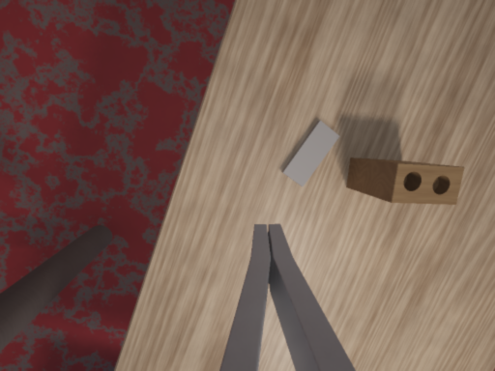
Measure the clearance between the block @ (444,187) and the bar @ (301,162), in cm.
Around 2.9 centimeters
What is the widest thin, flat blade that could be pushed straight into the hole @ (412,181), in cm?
Around 1.8 centimeters
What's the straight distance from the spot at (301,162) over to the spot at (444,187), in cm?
Around 13.3 centimeters
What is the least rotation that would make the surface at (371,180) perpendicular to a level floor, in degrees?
Around 0 degrees
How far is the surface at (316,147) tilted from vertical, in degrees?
Around 90 degrees
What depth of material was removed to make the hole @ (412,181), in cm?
Around 1.6 centimeters
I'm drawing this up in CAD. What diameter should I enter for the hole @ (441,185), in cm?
Around 1.8 centimeters
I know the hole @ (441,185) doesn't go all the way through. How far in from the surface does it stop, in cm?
Around 1.1 centimeters
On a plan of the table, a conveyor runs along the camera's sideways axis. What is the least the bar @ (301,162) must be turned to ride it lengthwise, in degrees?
Around 54 degrees
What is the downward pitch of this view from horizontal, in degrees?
Around 77 degrees
